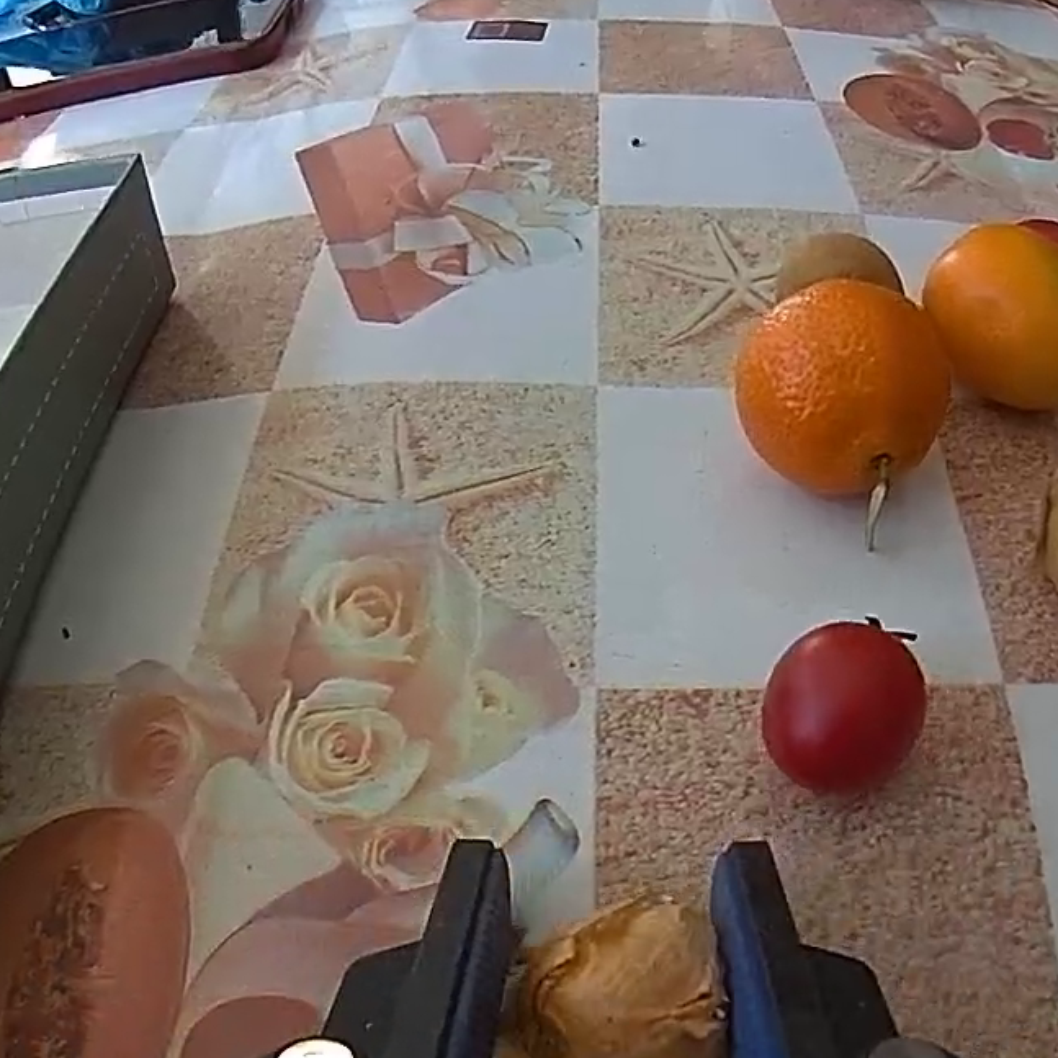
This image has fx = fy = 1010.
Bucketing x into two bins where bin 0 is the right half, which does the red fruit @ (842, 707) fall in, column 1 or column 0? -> column 0
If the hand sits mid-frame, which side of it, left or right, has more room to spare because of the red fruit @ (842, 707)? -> left
